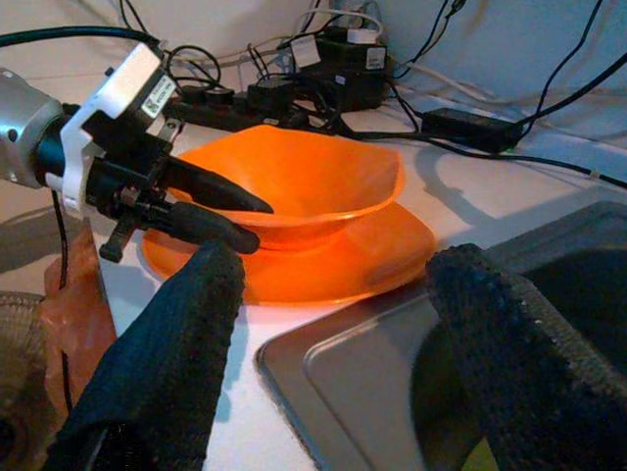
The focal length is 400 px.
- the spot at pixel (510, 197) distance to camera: 41.9cm
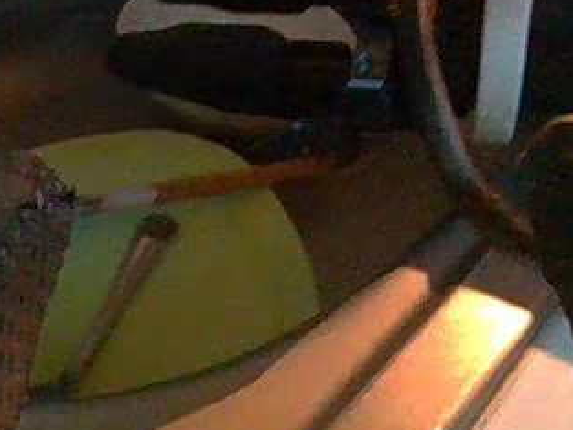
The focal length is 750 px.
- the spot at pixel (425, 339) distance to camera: 16.9cm
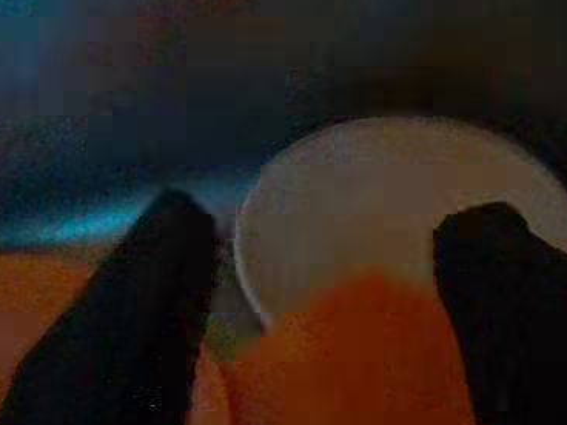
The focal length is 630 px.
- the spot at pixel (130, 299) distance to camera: 7.2cm
